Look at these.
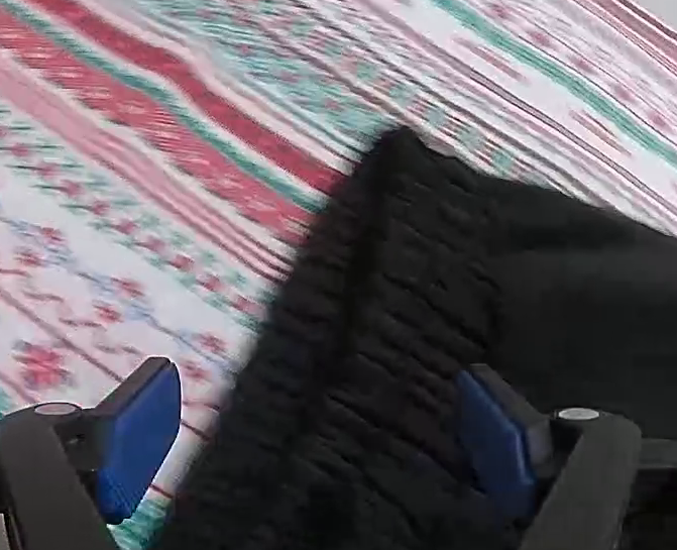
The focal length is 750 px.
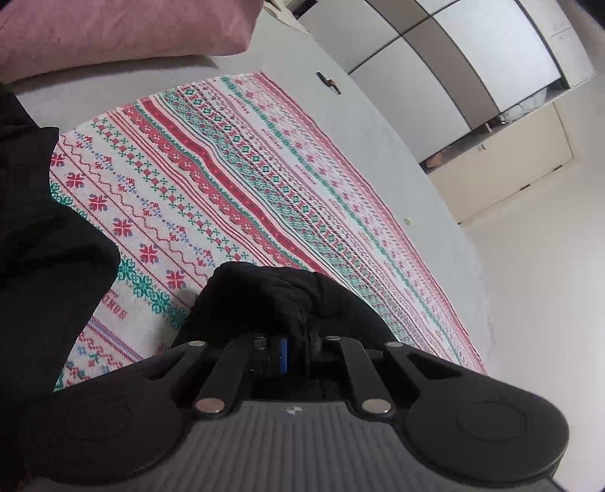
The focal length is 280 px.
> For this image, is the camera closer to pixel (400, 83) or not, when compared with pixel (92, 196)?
no
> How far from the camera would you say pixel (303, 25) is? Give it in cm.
That's 142.3 cm.
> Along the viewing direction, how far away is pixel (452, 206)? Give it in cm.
It's 221.9 cm away.
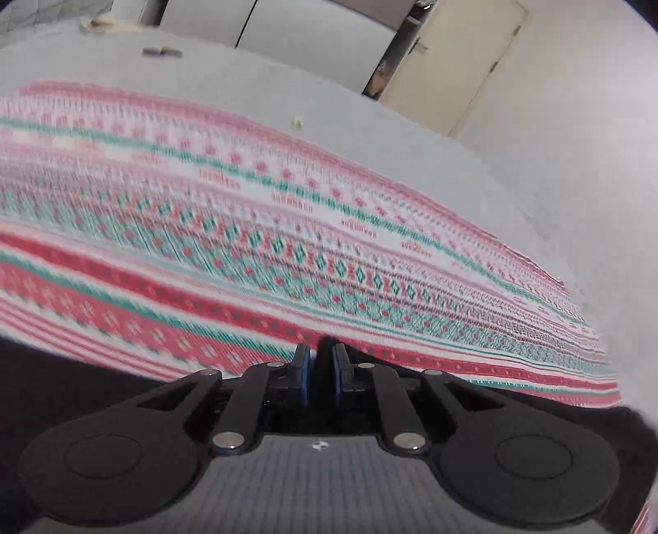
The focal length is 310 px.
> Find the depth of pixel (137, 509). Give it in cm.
It's roughly 3.5 cm from the lens.
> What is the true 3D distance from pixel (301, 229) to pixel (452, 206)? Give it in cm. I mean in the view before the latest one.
Roughly 238.2 cm.
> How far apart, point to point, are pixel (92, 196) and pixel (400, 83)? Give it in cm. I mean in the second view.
Roughly 197.8 cm in a straight line.
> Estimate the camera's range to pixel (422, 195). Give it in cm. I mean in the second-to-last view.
Around 87.8 cm.
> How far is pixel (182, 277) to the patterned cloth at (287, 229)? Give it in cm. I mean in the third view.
Approximately 9.0 cm.
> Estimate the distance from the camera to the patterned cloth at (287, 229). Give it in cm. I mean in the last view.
Its depth is about 22.3 cm.
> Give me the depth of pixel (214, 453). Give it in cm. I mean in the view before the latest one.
Roughly 4.4 cm from the viewpoint.
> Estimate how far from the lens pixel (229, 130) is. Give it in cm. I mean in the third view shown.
29.4 cm.
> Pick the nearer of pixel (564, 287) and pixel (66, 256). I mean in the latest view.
Pixel (66, 256) is closer.
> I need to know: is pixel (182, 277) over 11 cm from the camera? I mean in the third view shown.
yes
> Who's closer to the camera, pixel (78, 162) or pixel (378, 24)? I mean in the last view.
Pixel (78, 162) is in front.
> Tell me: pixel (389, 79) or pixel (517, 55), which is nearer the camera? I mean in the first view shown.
Should be pixel (389, 79).
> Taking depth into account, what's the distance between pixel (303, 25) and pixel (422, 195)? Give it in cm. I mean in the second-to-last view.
Looks like 155.0 cm.
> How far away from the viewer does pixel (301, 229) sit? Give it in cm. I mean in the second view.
That's 32.8 cm.
